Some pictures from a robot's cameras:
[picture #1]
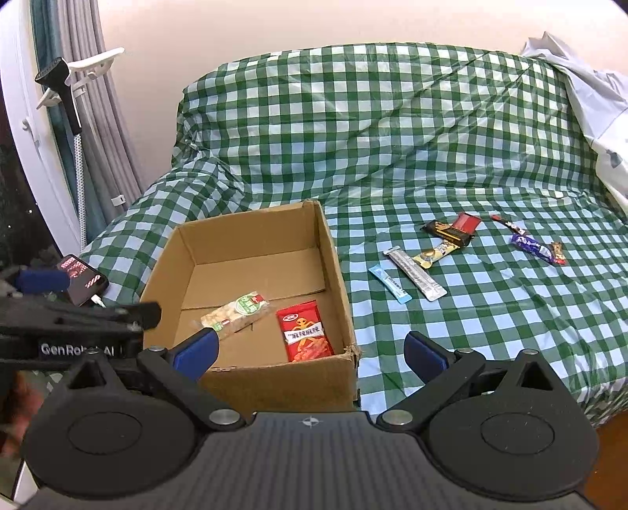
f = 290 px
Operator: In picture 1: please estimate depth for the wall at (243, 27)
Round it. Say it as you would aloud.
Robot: Twenty-eight inches.
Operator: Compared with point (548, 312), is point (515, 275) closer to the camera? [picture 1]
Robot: Nope.
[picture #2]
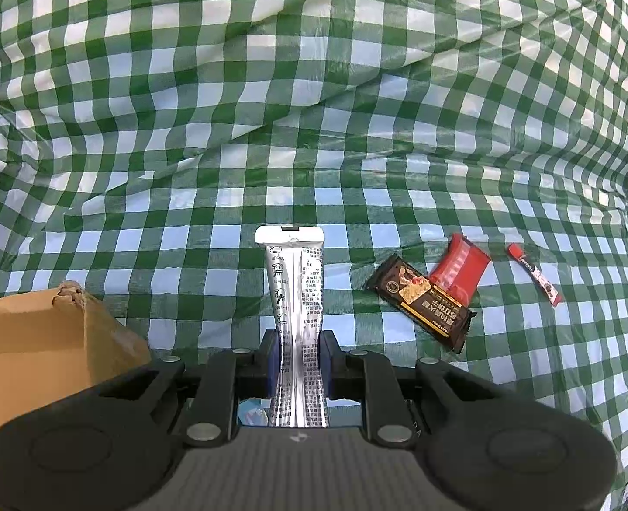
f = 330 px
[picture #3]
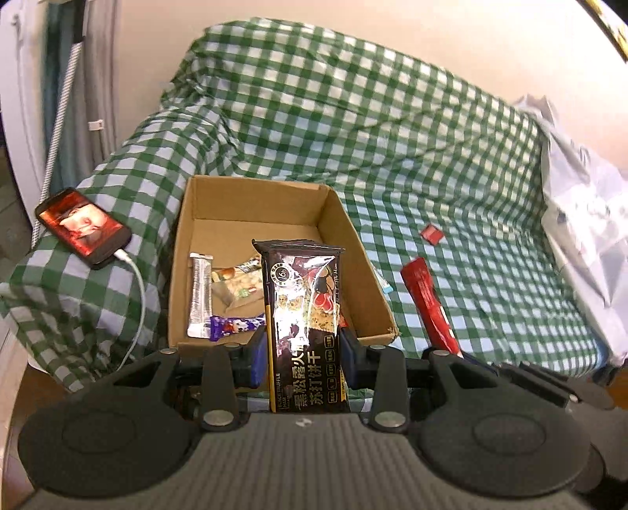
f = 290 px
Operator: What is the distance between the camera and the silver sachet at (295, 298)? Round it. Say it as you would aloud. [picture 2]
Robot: Six inches.
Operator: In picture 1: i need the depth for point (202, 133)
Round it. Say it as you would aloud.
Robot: Thirty inches.
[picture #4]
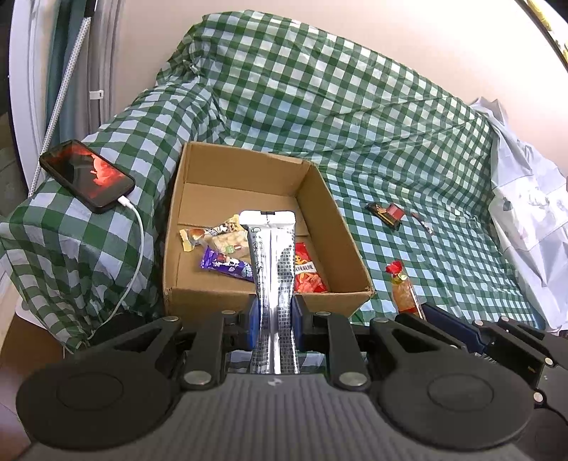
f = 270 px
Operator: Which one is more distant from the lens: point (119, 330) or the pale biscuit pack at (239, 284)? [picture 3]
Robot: The pale biscuit pack at (239, 284).
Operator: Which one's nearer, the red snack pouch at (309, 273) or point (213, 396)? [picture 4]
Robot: Point (213, 396).
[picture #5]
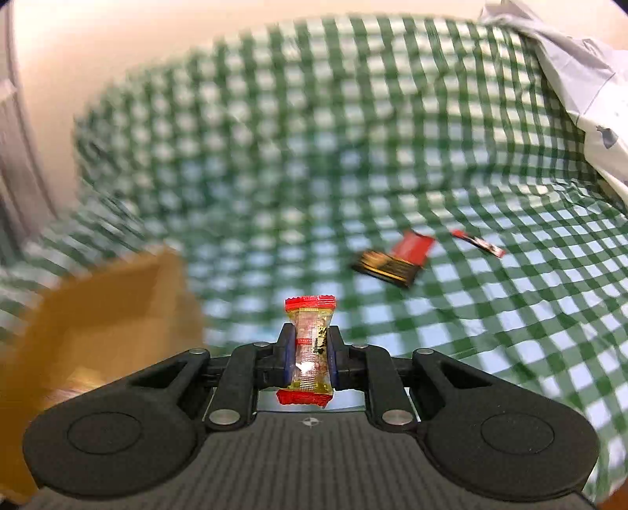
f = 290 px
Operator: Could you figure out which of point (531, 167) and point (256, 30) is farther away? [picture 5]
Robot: Point (531, 167).
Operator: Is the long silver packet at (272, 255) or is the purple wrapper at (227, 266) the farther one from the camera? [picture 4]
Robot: The purple wrapper.
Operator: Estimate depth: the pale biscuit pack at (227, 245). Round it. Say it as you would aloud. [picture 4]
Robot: Seventeen inches.
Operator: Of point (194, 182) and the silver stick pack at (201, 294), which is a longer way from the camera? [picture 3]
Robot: Point (194, 182).
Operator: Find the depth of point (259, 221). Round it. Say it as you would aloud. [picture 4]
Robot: Seven inches.
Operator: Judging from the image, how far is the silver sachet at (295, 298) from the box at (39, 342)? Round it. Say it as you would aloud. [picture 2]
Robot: Ten inches.
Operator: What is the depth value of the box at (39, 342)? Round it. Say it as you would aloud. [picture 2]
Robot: Eight inches.
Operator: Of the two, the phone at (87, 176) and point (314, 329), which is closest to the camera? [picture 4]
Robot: Point (314, 329).
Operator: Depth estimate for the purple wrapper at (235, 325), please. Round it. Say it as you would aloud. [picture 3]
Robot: Sixteen inches.
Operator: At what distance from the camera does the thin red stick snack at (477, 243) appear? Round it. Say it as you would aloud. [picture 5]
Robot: Eighteen inches.
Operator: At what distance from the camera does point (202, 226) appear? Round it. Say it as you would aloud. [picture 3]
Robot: Twenty-two inches.
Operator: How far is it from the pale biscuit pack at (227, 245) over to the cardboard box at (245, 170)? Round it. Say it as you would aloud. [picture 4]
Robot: Eight inches.
